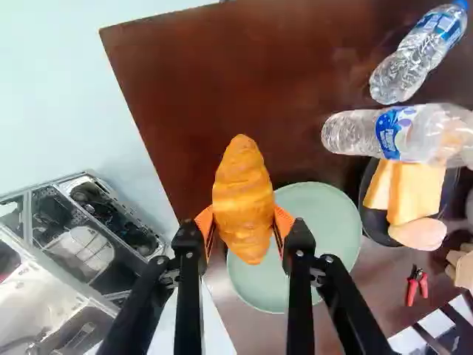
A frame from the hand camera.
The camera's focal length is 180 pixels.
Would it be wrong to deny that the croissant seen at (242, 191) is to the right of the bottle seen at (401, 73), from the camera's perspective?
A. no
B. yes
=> A
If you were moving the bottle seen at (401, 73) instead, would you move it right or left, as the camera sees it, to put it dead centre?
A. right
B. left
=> B
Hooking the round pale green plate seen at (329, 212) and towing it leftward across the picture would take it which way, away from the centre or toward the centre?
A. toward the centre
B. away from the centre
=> A
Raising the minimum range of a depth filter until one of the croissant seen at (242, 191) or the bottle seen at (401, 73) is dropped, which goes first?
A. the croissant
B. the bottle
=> A
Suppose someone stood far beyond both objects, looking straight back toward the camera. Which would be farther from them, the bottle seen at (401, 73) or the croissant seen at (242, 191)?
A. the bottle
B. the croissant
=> B
